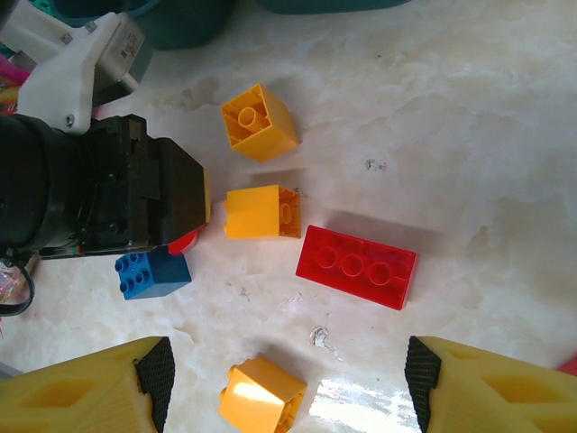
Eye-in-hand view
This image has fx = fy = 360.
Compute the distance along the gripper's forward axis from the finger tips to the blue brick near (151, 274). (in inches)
5.4
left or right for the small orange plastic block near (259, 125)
left
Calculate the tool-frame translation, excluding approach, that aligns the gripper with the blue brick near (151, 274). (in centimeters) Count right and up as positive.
-9.6, -6.9
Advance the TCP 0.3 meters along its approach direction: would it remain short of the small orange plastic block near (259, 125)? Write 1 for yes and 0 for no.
0
